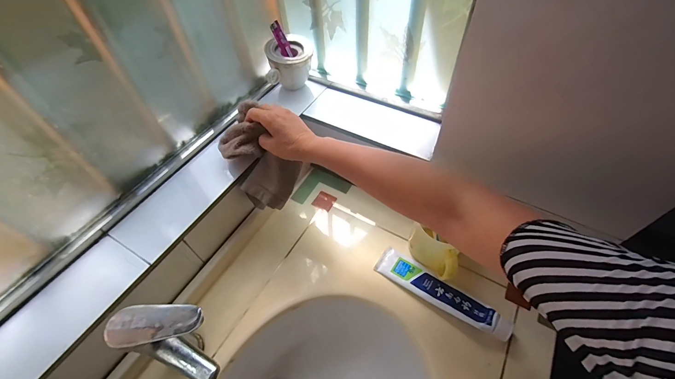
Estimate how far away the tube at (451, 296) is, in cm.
49.0
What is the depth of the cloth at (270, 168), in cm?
47.1
